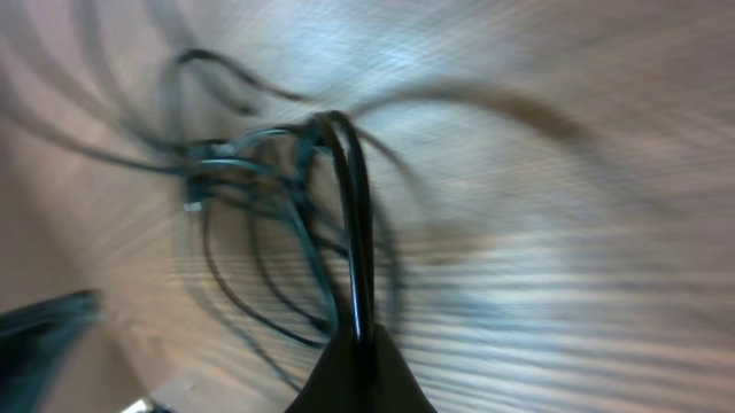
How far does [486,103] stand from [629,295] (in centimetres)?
7.0

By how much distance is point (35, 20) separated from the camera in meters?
0.301

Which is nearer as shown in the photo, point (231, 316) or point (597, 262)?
point (597, 262)

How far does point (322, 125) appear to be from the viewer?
0.151m

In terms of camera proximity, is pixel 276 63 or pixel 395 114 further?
pixel 276 63

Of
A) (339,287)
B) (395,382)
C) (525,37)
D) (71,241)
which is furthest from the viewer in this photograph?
(71,241)

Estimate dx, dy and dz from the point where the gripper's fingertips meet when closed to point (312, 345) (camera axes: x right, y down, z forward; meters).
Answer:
(-0.032, 0.054, 0.140)

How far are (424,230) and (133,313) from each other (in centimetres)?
52.6

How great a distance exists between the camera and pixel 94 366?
71.1 centimetres

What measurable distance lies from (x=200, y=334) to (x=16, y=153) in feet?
1.500

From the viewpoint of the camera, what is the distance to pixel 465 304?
0.478 feet

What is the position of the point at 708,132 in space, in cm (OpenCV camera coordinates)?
(7.8, -1.6, 8.3)

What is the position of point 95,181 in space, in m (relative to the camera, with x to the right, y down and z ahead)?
(-0.272, -0.024, 0.375)

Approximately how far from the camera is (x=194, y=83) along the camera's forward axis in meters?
0.198

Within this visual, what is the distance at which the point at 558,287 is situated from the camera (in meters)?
0.119

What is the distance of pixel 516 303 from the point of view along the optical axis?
13.2cm

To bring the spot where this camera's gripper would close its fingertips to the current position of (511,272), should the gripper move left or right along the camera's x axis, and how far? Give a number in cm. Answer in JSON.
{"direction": "right", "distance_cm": 5.1}

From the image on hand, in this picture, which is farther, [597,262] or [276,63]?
[276,63]

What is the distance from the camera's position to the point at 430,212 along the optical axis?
139 mm

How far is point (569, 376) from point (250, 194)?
6.62 inches

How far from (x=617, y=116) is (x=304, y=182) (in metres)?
0.123

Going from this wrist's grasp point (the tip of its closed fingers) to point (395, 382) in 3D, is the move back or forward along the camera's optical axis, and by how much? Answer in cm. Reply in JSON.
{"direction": "back", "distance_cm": 3.1}

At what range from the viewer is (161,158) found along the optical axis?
0.259 meters

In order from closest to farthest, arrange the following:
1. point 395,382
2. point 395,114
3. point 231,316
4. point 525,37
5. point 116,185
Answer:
point 395,382, point 525,37, point 395,114, point 231,316, point 116,185

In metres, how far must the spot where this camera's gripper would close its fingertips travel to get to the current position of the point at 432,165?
0.065

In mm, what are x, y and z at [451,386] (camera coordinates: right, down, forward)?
(40, 83, 170)

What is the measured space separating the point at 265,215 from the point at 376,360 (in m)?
0.147
